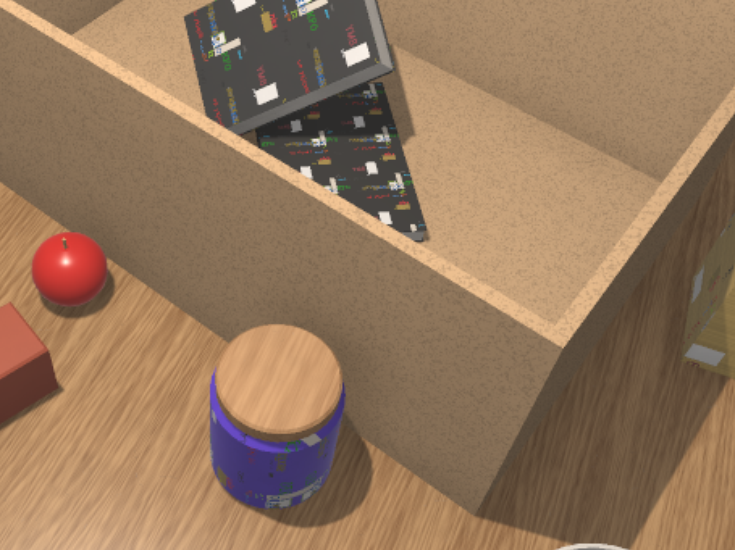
Operator: Point x=42, y=49 is how far from the book @ x=289, y=39 (cm)?
Robot: about 24.8 centimeters
Operator: Point x=273, y=126 is how far from the jar @ x=275, y=415 (cm)?
Robot: about 36.5 centimeters
Operator: Point x=527, y=347 is how far from point x=659, y=173 (cm)?
Robot: about 43.5 centimeters
Operator: Point x=378, y=145 is how far from point x=159, y=266 (cm)?
Robot: about 24.9 centimeters
Operator: The jar @ x=275, y=415 closer than the book @ x=289, y=39? Reply YES or NO.
Robot: YES
Operator: How far is point x=71, y=18 beyond point x=527, y=347 as seen from the camera (cm)?
Robot: about 39.9 centimeters
Operator: Compute the depth of point x=659, y=173 in camera coordinates. Give it in cm.
Robot: about 91.6 centimeters
